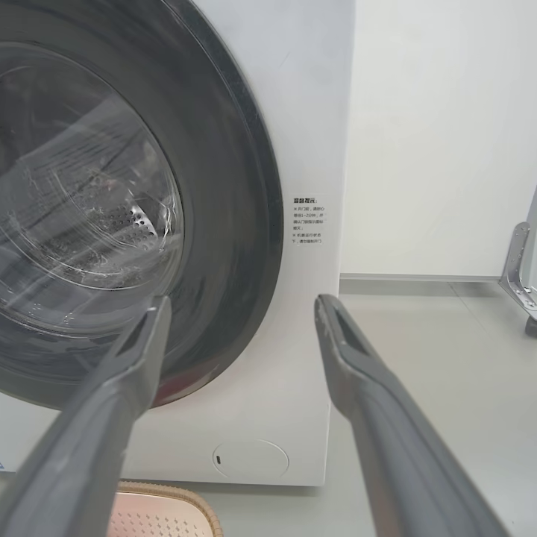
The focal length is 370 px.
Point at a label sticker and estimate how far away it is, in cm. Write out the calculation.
Position in the image: (309, 213)
Opposite edges: (305, 245), (311, 196)
Apparent size = √((311 - 305)² + (245 - 196)²) = 49 px
Actual size ≈ 4.9 cm
Distance = focal length · actual size / apparent size = 370 · 4.9 / 49 = 37.0 cm
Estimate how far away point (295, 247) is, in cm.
38.4
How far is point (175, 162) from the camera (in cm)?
34.3
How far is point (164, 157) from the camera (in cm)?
34.7
